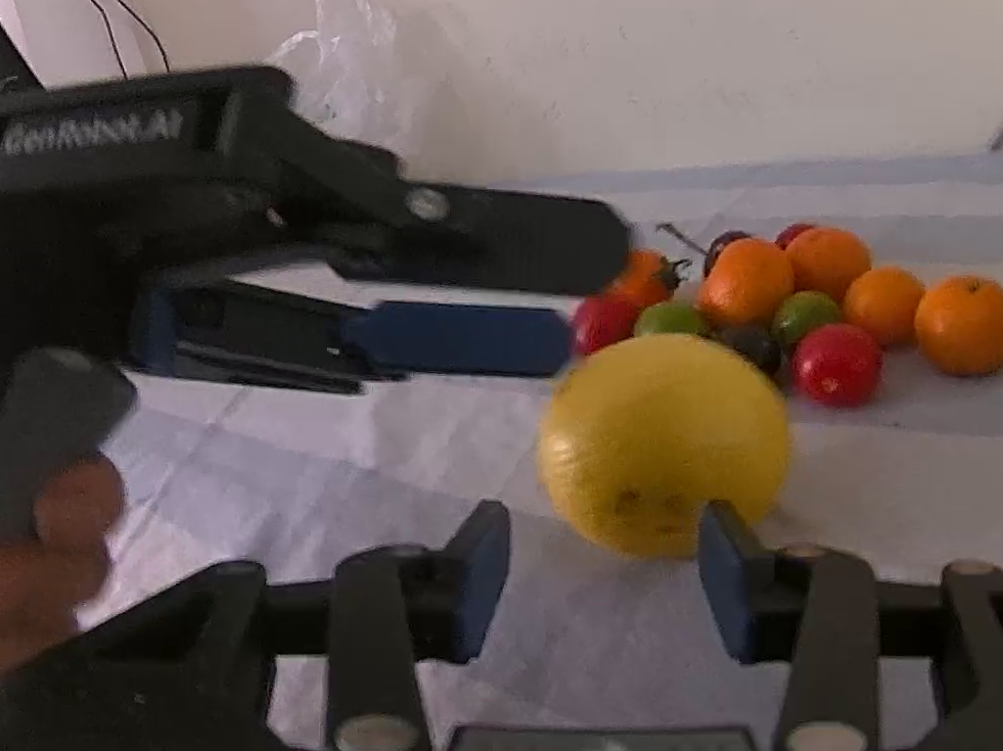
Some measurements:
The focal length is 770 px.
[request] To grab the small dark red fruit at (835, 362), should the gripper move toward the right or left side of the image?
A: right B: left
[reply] A
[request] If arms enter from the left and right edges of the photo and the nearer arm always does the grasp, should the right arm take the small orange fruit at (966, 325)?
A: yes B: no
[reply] A
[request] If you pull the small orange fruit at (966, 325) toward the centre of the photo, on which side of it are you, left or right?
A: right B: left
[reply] B
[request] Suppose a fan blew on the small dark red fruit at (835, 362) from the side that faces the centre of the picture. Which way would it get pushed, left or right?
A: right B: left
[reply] A
